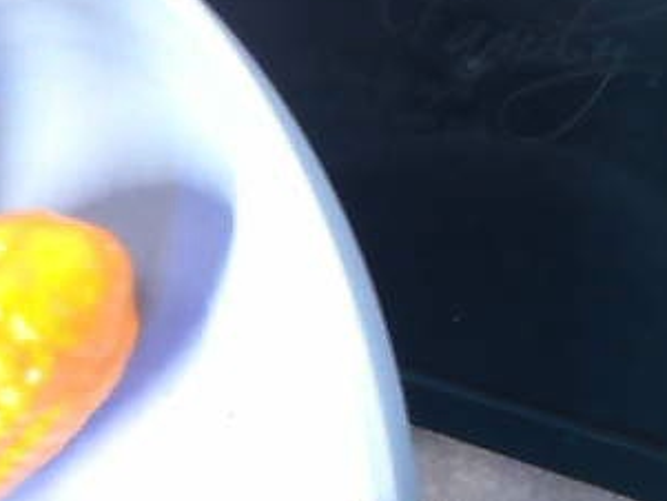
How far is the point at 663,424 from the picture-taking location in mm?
190

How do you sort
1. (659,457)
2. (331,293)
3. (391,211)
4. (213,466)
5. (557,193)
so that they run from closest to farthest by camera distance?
(331,293), (213,466), (659,457), (557,193), (391,211)

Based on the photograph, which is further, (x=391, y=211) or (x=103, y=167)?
(x=391, y=211)

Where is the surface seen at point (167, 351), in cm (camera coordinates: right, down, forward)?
(-2.7, 1.7, 16.5)

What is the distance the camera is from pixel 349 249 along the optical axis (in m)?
0.118

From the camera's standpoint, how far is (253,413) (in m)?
0.150

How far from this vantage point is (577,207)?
0.205 m

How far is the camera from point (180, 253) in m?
0.161

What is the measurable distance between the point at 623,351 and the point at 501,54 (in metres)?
0.070

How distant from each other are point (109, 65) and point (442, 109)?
0.279ft

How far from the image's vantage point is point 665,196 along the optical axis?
0.194 metres

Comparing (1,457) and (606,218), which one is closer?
(1,457)

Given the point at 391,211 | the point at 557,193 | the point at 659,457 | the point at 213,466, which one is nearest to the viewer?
the point at 213,466

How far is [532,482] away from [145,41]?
118 mm

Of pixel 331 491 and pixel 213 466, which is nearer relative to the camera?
pixel 331 491

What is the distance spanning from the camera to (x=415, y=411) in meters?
0.216

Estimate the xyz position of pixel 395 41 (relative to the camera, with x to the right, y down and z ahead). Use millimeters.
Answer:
(14, -48, 233)

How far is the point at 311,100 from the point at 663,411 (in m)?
0.111

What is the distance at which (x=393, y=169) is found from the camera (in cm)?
23.0

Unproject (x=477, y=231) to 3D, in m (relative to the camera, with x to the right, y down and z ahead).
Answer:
(0.031, -0.004, 0.216)

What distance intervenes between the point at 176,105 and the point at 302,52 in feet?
0.323

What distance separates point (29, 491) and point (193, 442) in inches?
1.80

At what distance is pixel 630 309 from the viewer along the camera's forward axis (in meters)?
0.196
